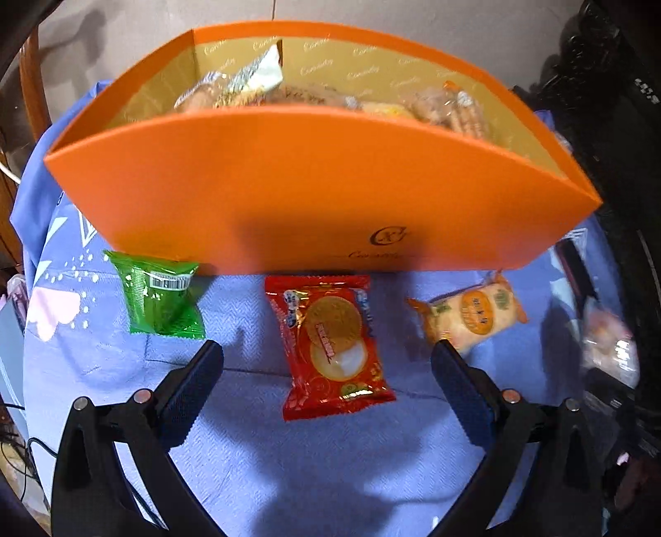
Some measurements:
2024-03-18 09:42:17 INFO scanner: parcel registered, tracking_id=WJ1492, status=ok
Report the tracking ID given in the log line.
The tracking ID is WJ1492.
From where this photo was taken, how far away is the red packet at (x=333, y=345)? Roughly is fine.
5 inches
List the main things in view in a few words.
Orange box, green, red and orange-and-clear snack packets, blue cloth, black gripper
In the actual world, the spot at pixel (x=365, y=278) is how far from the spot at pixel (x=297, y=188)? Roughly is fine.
3 inches
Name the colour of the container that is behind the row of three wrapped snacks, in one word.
Orange
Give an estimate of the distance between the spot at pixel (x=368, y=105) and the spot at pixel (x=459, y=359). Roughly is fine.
8 inches
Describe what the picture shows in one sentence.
A black two-fingered gripper is held over a blue patterned cloth with three wrapped snacks lying in front of an open orange box that holds more packets.
